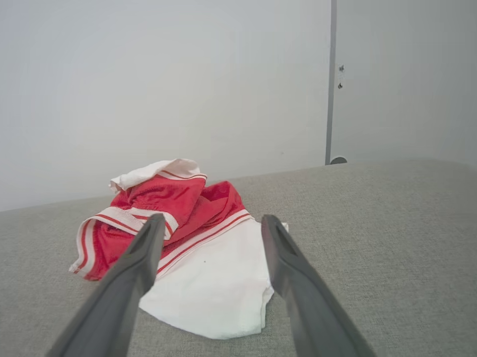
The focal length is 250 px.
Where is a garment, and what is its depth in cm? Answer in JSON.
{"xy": [209, 294], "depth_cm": 21.6}
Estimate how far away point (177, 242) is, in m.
0.26
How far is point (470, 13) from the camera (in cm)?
44.3
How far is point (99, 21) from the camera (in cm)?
45.6
